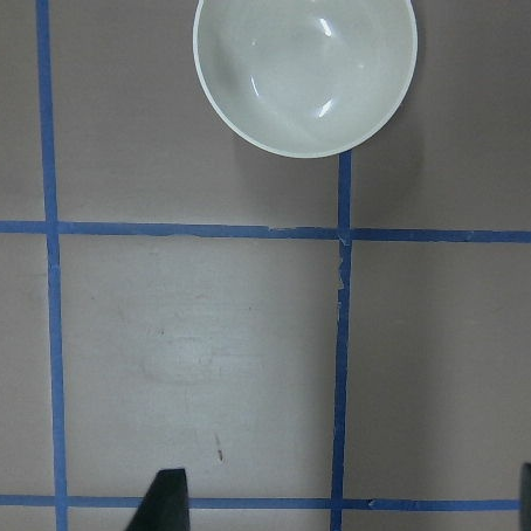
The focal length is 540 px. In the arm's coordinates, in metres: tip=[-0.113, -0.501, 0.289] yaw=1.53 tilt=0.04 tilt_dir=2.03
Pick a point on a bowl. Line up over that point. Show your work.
Bowl: at (303, 76)
Spot straight below the gripper: (314, 316)
Error right in the picture ≈ -0.005 m
Error up in the picture ≈ 0.195 m
Picture right, in the arm's axes = (cos(yaw), sin(yaw)) = (cos(1.53), sin(1.53)) = (0.041, 0.999)
Picture up, in the arm's axes = (-sin(yaw), cos(yaw)) = (-0.999, 0.041)
Move = error right * picture right + error up * picture up = -0.005 * (0.041, 0.999) + 0.195 * (-0.999, 0.041) = (-0.195, 0.003) m
New position = tip + move = (-0.113, -0.501) + (-0.195, 0.003) = (-0.308, -0.498) m
Distance to move = sqrt((-0.195)^2 + 0.003^2) = 0.195 m
Lined up before moving (within 0.02 m)? 0.195 >= 0.02, so no
